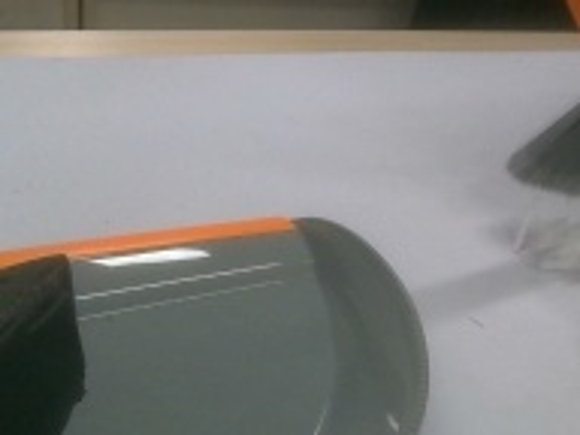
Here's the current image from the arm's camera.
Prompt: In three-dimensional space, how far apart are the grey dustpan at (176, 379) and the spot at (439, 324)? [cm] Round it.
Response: 10

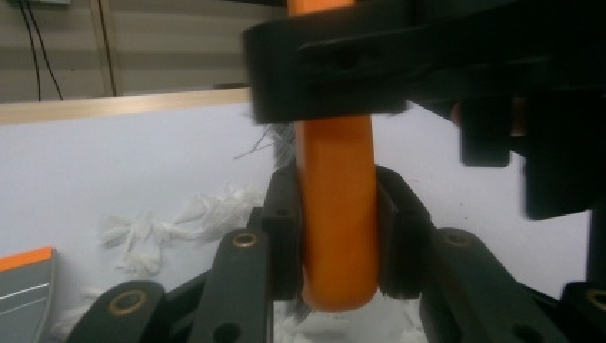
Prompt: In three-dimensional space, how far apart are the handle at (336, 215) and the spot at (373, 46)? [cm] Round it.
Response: 4

